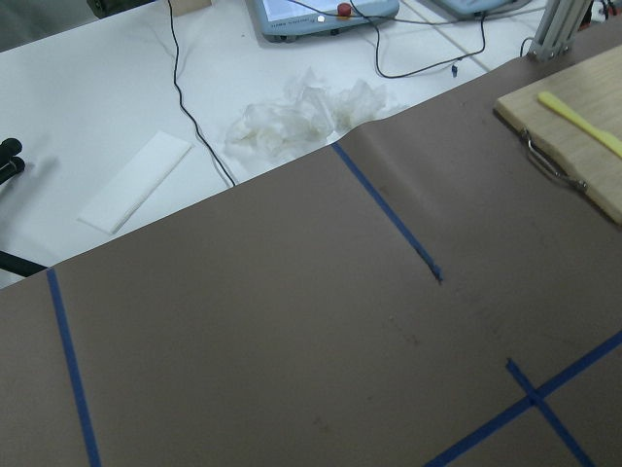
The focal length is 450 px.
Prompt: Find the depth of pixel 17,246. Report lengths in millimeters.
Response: 697 millimeters

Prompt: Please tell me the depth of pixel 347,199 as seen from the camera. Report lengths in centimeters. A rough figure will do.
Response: 59 centimeters

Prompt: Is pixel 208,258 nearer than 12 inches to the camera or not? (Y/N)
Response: N

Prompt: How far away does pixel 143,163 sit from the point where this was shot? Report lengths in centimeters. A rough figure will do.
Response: 77 centimeters

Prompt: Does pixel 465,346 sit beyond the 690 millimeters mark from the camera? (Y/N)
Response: N

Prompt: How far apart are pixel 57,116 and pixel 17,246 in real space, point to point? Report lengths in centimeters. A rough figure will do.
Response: 29 centimeters

